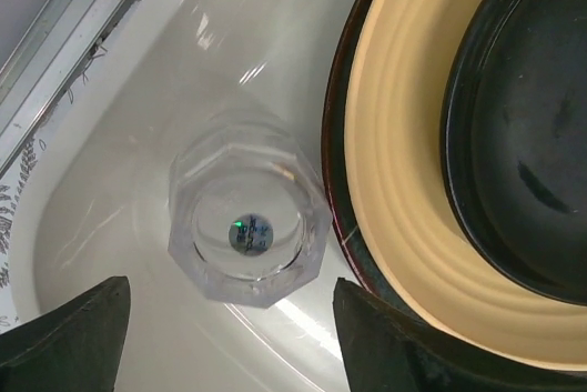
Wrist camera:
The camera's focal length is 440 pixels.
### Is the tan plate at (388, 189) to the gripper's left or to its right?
For the tan plate at (388, 189), it's right.

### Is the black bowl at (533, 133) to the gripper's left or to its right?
For the black bowl at (533, 133), it's right.

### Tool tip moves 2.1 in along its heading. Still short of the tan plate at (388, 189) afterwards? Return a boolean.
false

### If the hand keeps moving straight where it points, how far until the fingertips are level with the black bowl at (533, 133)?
Estimated 41 mm.

